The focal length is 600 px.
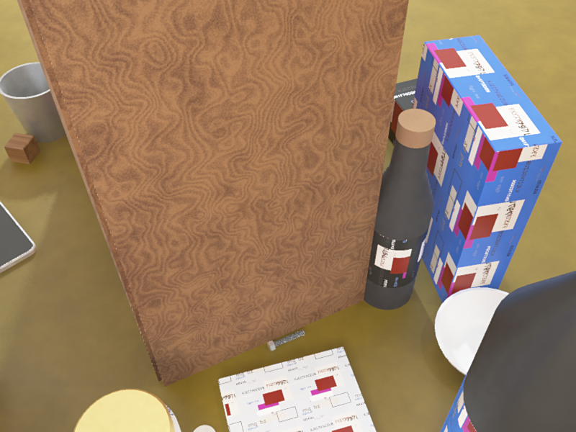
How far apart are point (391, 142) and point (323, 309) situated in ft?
0.984

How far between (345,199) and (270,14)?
0.647ft

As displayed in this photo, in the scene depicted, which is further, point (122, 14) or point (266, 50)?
point (266, 50)

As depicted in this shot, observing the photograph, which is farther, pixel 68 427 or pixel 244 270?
pixel 68 427

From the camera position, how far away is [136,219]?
40.9 cm

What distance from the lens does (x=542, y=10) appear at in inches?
41.29

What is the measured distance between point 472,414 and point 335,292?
0.233 m

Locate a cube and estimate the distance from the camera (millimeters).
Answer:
[22,148], 770 millimeters

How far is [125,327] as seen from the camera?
24.44 inches

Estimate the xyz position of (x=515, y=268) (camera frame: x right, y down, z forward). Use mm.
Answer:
(255, 59, 669)

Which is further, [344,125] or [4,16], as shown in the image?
[4,16]

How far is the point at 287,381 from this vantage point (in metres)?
0.563

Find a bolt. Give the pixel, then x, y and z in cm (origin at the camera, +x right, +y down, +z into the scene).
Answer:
(284, 340), at (-0.3, 12.5, 60.2)

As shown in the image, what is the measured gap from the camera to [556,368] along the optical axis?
0.311m

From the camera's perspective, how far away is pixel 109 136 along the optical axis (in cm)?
35.3

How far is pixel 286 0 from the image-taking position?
345 mm

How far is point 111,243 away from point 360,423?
0.276 m

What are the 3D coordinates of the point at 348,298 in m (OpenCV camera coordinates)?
(0.064, 0.086, 0.623)

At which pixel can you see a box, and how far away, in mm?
(478, 163), 504 mm

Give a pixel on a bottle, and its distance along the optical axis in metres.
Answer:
(402, 214), 0.527 metres

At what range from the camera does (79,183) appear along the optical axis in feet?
2.513
